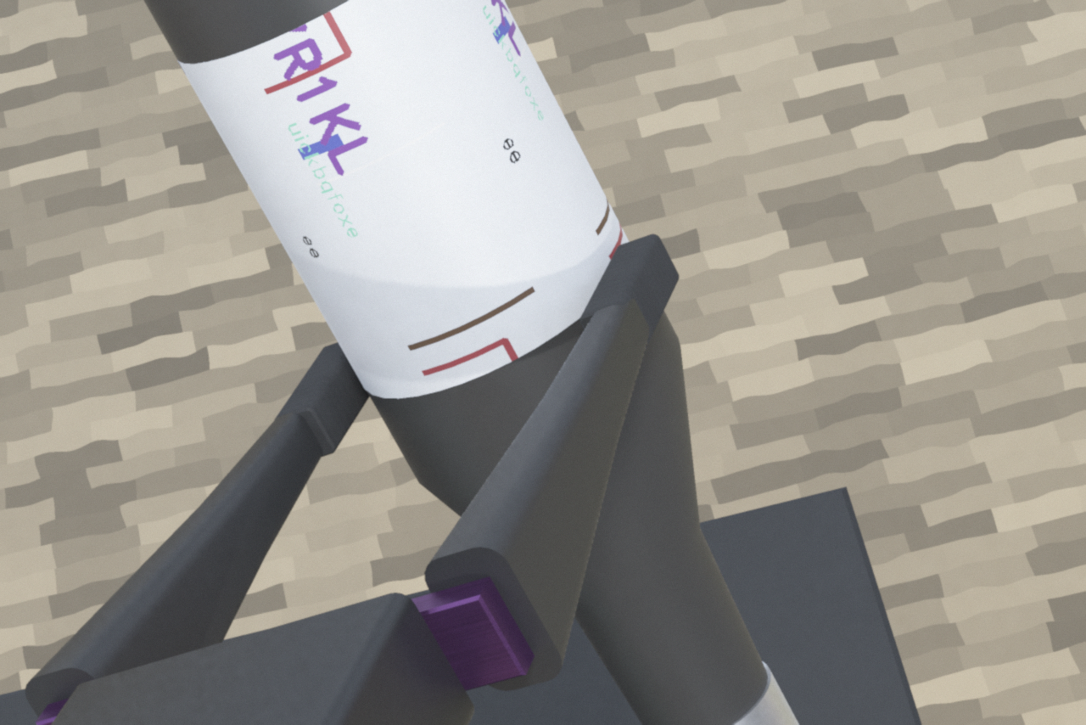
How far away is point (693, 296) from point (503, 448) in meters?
1.27

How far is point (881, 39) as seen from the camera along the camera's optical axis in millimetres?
1868

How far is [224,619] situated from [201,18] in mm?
108

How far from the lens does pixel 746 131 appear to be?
184.1 centimetres

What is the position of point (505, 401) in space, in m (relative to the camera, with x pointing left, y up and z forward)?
(0.007, -0.007, 0.508)

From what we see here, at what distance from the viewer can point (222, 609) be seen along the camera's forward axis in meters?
0.48

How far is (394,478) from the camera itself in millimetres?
1735

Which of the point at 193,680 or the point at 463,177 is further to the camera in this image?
the point at 463,177

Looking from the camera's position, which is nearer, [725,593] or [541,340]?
[541,340]

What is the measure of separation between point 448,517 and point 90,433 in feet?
0.82

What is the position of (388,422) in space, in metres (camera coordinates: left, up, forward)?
(0.031, -0.012, 0.528)

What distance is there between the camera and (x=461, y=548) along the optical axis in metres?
0.41

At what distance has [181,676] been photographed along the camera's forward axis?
0.42m

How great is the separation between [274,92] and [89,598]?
1.27 m

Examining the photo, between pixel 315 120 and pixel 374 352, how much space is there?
0.05m

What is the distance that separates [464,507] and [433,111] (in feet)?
0.28

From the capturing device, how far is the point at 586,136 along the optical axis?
1.85 m

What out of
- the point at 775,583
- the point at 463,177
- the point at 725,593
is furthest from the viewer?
the point at 775,583

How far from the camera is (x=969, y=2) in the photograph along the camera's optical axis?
187.6cm

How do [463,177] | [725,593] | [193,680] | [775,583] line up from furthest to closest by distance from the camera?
[775,583], [725,593], [463,177], [193,680]

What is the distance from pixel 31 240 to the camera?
1.86m

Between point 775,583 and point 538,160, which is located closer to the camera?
point 538,160

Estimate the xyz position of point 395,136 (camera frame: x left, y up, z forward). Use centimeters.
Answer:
(2.7, 4.1, 48.8)
